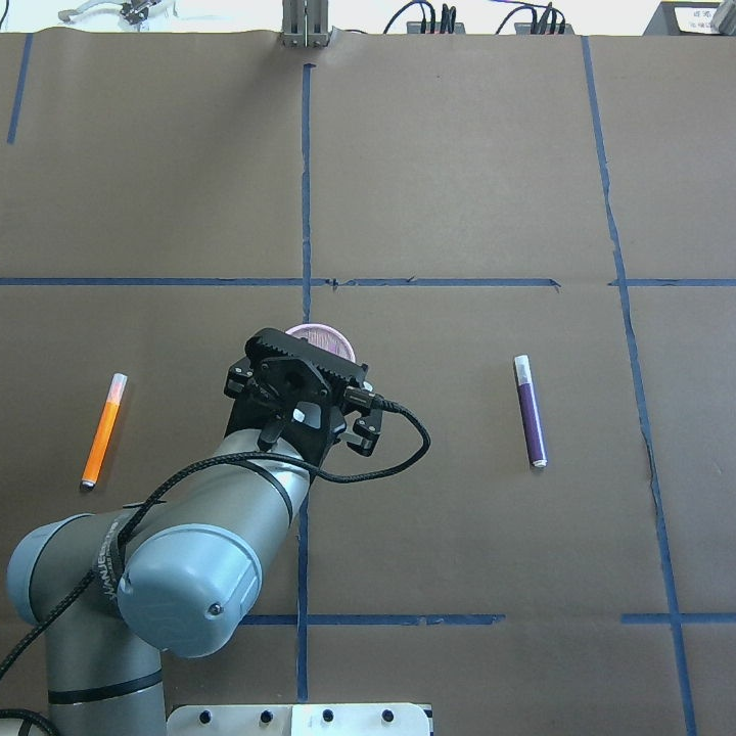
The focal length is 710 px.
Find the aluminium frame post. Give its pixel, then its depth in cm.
(305, 23), 99.3 cm
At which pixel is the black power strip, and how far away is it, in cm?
(427, 24), 112.8 cm
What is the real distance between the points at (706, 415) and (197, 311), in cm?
62.0
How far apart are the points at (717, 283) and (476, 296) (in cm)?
30.4
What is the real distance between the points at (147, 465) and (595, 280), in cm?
59.4
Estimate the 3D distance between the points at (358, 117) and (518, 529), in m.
0.584
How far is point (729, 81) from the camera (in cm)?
102.1
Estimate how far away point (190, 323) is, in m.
0.880
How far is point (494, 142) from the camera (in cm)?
97.6
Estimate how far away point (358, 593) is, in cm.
76.5
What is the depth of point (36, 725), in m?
0.467
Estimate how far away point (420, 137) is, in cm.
98.0
